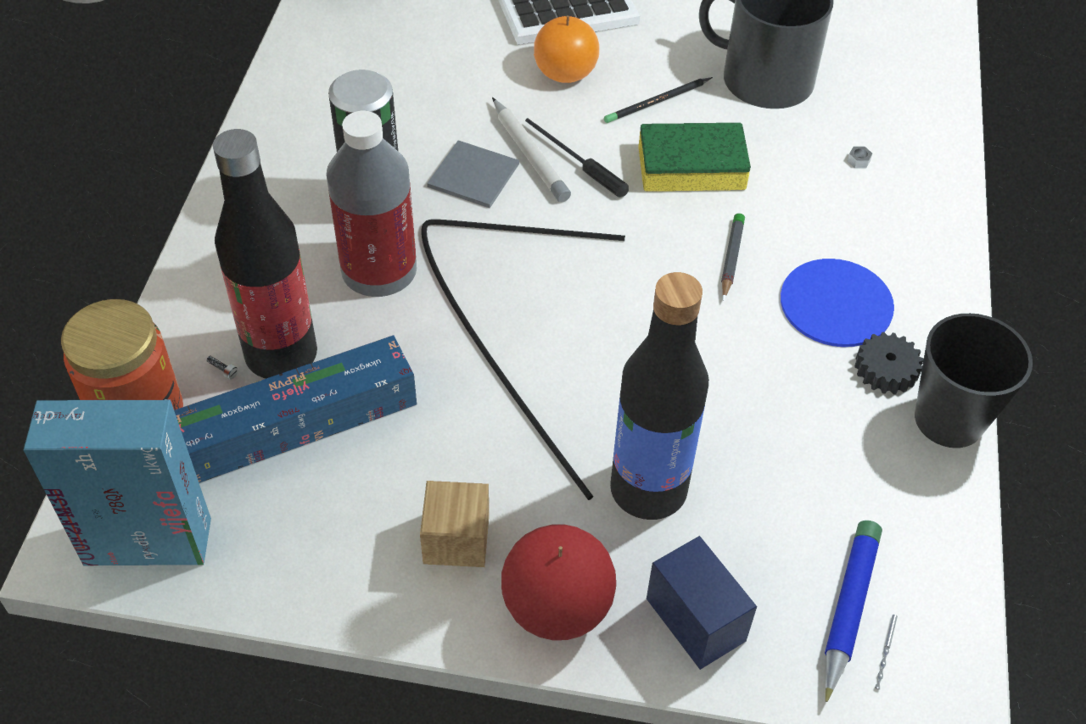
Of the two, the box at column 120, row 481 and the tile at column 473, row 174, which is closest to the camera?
The box is nearer the lens.

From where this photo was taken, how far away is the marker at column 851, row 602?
Close to 945 mm.

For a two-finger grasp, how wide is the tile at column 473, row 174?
64 mm

